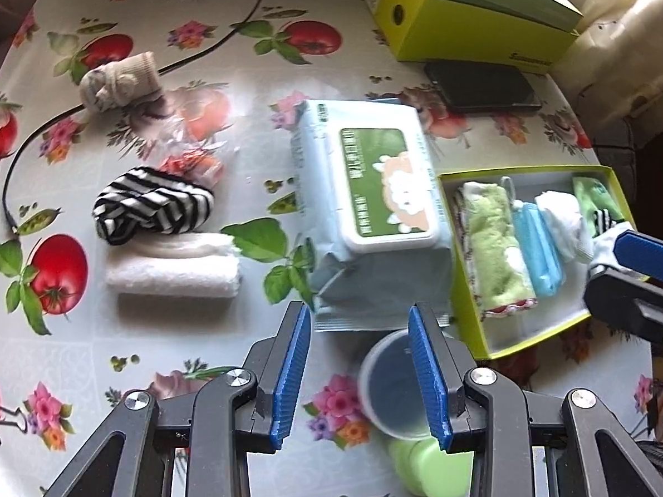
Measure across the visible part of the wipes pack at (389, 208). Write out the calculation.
Actual size ≈ 9.5 cm
Opposite edges: (302, 221), (442, 201)
Size in the image = sqrt((442 - 302)^2 + (221 - 201)^2) = 141 px
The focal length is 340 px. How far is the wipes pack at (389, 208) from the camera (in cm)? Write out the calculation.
Depth = focal length * actual size / size in the image = 340 * 9.5 / 141 = 22.9 cm
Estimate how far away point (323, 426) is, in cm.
21.2
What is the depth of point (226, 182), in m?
0.26
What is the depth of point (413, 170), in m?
0.23
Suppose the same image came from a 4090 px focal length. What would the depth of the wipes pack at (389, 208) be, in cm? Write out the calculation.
Depth = focal length * actual size / size in the image = 4090 * 9.5 / 141 = 275.6 cm
